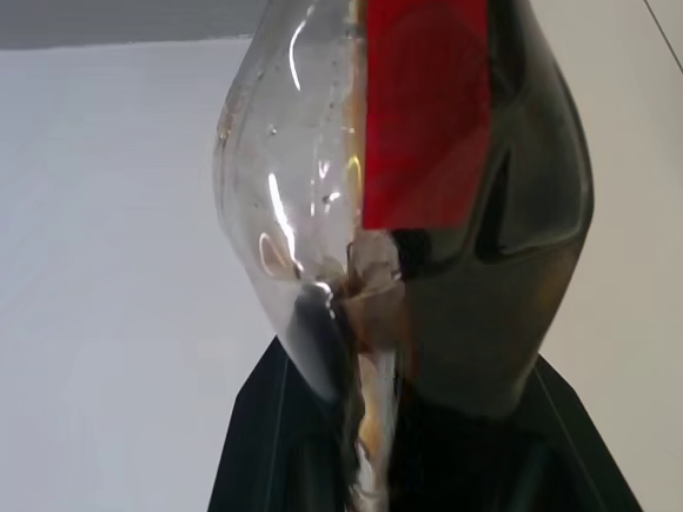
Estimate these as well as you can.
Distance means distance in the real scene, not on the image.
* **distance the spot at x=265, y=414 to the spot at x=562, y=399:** 1.7 inches
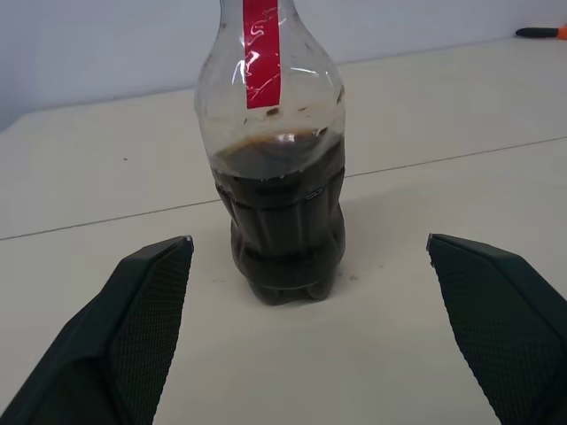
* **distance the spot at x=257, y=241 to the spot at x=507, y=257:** 4.1 inches
